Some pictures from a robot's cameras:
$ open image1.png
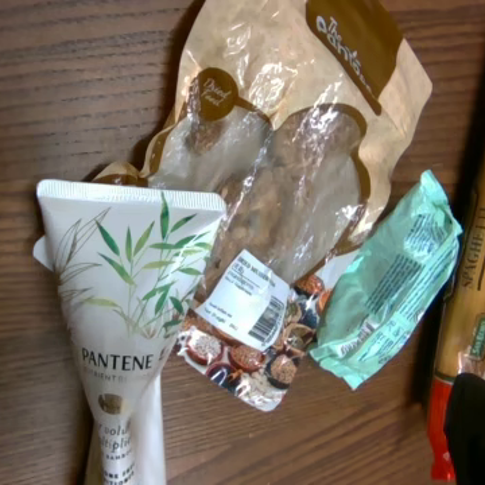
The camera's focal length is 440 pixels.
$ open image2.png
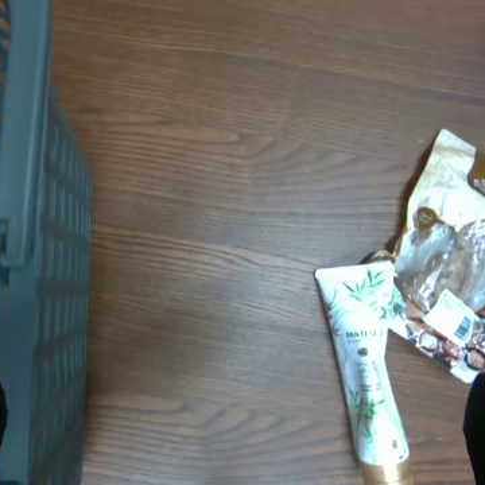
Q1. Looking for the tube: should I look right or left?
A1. right

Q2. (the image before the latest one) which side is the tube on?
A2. left

